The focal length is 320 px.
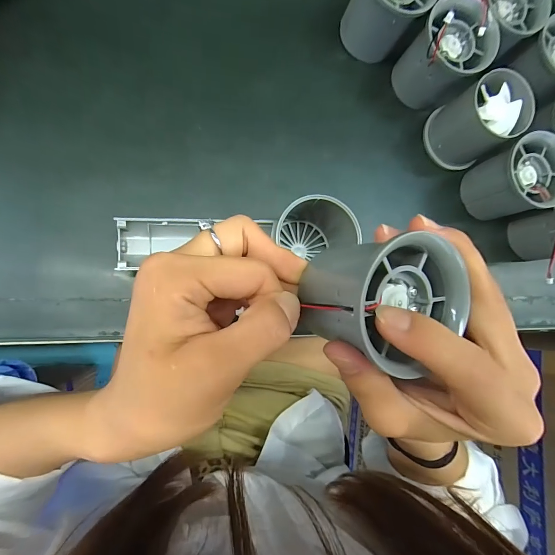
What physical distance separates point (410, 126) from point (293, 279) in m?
0.216

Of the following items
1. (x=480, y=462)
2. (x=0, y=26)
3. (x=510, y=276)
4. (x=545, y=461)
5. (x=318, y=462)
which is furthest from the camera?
(x=545, y=461)

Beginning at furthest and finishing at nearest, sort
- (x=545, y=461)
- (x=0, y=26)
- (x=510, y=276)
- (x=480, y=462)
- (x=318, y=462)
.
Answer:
(x=545, y=461), (x=318, y=462), (x=510, y=276), (x=480, y=462), (x=0, y=26)

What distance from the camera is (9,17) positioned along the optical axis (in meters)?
0.217

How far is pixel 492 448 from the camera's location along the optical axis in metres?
0.491

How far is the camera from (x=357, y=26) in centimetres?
26.1

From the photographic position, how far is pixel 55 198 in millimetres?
226

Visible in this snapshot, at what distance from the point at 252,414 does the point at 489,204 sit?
1.064ft

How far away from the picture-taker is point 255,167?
0.255 m

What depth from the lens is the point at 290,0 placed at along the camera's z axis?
0.273 metres

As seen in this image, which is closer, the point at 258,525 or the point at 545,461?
the point at 258,525

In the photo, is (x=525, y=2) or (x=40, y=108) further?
(x=525, y=2)

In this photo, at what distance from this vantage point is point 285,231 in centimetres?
25.2

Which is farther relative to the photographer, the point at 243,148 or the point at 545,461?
the point at 545,461

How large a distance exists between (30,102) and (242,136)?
15.1cm

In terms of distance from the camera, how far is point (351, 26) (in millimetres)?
264

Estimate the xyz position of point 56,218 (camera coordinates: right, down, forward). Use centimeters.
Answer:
(-16.0, -4.2, 22.5)

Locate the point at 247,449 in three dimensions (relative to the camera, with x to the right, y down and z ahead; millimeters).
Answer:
(-33, 186, 332)

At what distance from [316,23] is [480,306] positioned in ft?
0.860

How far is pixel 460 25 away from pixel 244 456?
1.368 ft

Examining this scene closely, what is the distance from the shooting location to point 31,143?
0.743ft

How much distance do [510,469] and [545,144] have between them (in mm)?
446

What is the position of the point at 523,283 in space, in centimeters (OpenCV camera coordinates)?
(22.2, 0.7, 30.1)
